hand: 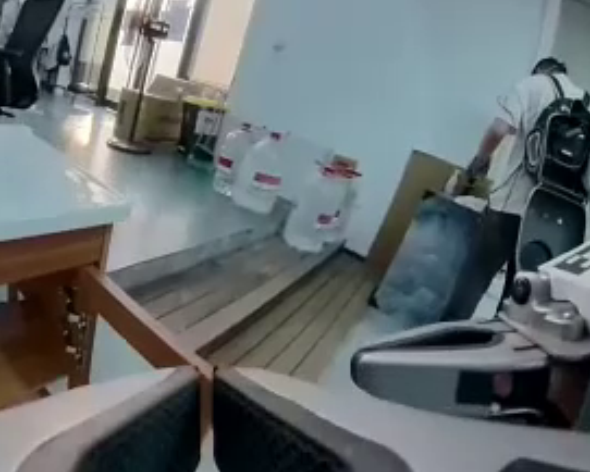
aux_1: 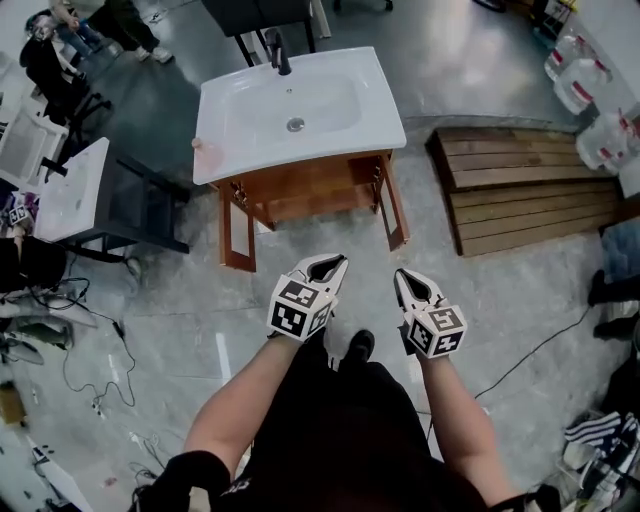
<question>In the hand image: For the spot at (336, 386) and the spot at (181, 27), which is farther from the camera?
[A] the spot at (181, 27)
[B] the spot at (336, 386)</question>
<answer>A</answer>
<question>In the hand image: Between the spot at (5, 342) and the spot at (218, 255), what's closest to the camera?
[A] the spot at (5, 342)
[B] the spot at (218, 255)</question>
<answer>A</answer>
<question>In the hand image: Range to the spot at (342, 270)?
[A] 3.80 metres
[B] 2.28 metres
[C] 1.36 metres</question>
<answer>B</answer>
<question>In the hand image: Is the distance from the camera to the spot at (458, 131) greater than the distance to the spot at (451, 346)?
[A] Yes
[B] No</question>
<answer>A</answer>
